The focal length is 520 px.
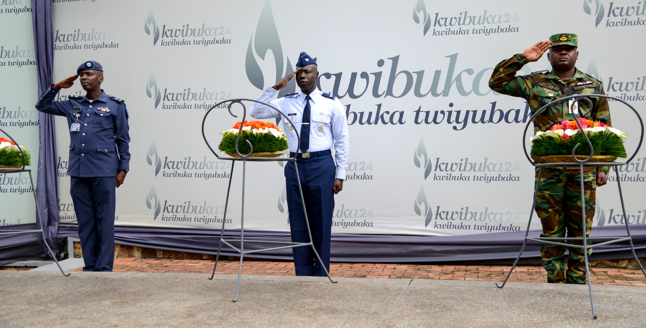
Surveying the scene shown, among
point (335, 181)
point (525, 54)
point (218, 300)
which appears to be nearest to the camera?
point (218, 300)

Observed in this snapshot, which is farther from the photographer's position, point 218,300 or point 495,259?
point 495,259

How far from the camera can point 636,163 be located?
461cm

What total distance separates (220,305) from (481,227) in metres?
3.18

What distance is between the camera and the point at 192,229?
5488mm

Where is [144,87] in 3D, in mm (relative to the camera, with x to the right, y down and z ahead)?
(-1906, -819, 5555)

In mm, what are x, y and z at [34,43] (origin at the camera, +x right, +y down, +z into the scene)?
(-3113, -1300, 5621)

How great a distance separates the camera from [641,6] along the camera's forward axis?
453 cm

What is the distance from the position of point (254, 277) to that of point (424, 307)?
1142mm

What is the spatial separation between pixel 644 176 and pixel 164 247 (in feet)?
15.5

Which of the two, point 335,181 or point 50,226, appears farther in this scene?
point 50,226

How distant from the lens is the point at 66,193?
5.71 m

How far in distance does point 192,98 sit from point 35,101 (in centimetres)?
180

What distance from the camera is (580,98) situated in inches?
96.7

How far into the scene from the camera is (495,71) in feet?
11.3

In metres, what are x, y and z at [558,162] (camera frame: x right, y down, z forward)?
(1.16, -0.01, 2.57)

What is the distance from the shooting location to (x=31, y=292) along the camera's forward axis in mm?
2742

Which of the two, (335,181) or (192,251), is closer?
(335,181)

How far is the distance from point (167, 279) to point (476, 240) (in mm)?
3020

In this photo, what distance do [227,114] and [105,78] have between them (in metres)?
1.45

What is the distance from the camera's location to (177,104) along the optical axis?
5.47 meters

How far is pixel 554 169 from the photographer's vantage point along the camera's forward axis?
333cm

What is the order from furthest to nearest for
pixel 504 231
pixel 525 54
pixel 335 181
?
pixel 504 231 → pixel 335 181 → pixel 525 54
